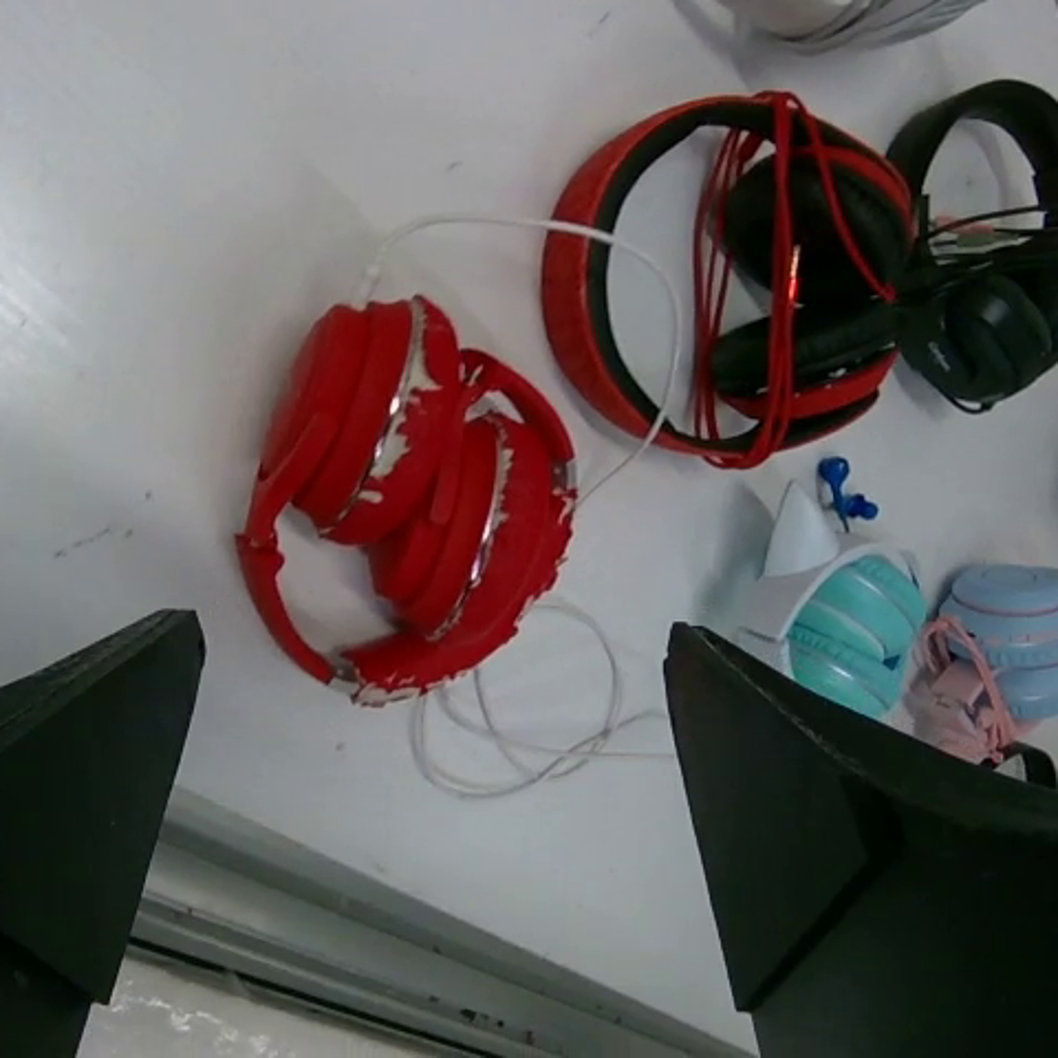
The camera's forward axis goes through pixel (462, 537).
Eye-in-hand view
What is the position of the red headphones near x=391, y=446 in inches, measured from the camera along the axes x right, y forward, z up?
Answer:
-0.9, 11.0, 1.1
